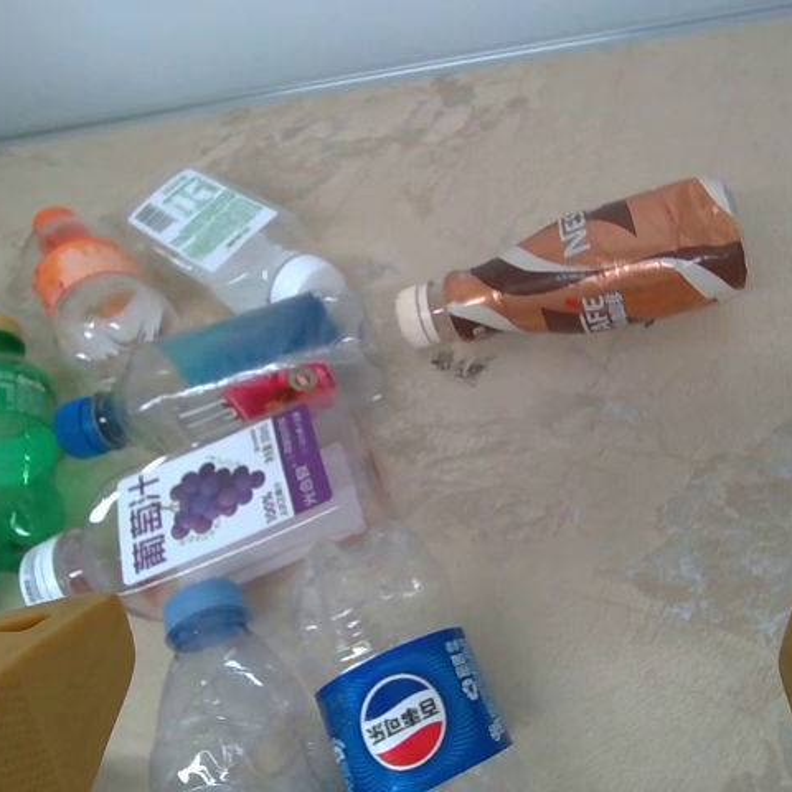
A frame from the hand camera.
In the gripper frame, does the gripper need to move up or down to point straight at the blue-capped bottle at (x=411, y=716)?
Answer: Down.
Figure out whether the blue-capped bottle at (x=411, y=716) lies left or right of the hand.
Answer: Left.
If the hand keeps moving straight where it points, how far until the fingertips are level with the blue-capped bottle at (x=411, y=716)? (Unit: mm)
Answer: 64mm.
